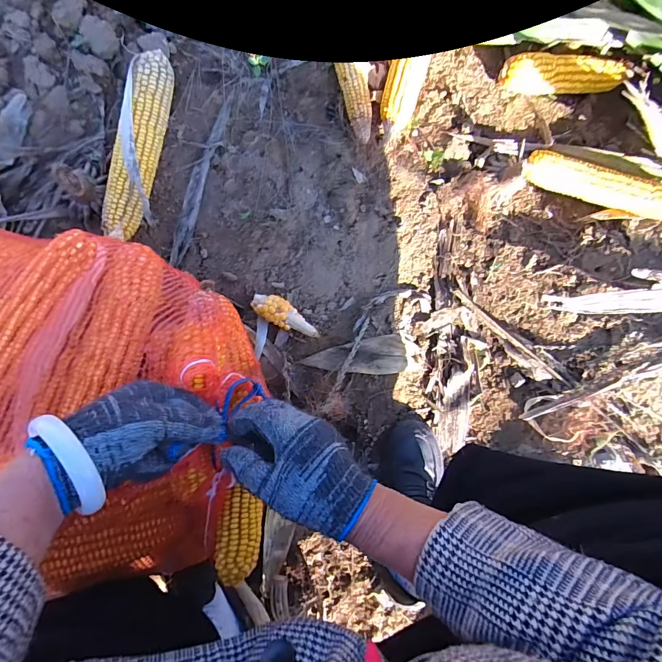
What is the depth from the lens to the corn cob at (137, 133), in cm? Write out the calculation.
Edge pixels: (158, 48), (120, 239)
Actual size across the view ≈ 25.5 cm
Size in the image = √((158 - 120)² + (239 - 48)²) = 195 px
Focal length ≈ 380 px
Depth = focal length × actual size / size in the image = 380 × 25.5 / 195 = 49.7 cm
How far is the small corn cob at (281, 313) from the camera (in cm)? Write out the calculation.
Edge pixels: (250, 303), (319, 334)
Actual size across the view ≈ 10.8 cm
Size in the image = √((319 - 250)² + (334 - 303)²) = 76 px
Depth = focal length × actual size / size in the image = 380 × 10.8 / 76 = 54.0 cm
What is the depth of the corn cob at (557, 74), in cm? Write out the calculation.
Edge pixels: (499, 73), (633, 73)
Actual size across the view ≈ 21.0 cm
Size in the image = 633 - 499 = 134 px
Depth = focal length × actual size / size in the image = 380 × 21.0 / 134 = 59.6 cm
